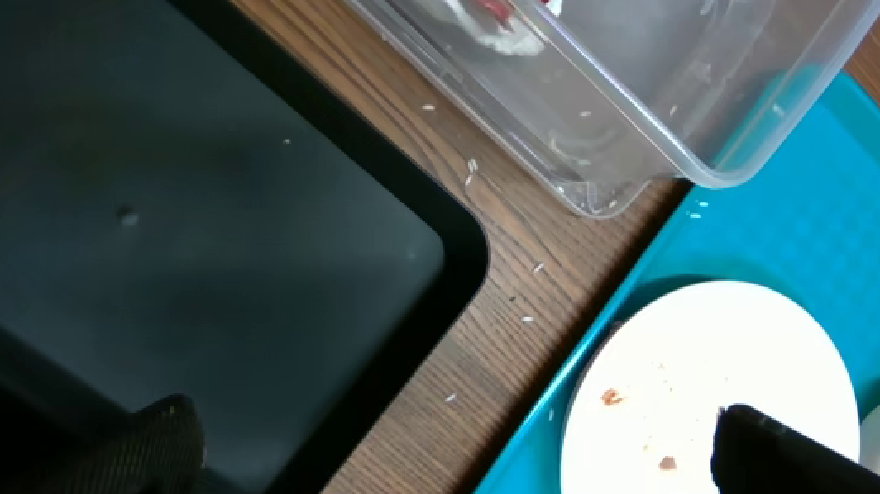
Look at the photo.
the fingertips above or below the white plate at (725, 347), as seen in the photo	Below
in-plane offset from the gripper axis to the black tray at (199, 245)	Left by 4.6 inches and down by 1.5 inches
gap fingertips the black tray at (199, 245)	7.4 inches
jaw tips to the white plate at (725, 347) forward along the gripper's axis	6.7 inches
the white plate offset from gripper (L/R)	Right by 5.9 inches
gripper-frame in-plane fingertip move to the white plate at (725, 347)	Right by 5.9 inches and down by 4.6 inches
